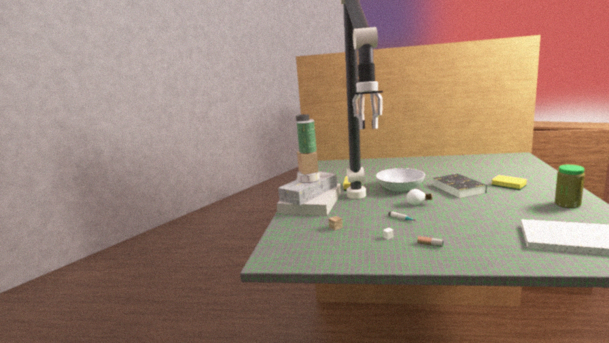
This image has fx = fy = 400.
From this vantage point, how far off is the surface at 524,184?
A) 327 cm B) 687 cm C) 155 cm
C

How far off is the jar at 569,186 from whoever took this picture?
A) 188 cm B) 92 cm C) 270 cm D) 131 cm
D

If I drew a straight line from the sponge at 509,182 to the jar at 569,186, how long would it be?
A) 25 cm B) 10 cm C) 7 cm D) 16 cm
A

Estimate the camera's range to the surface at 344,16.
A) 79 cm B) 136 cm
B

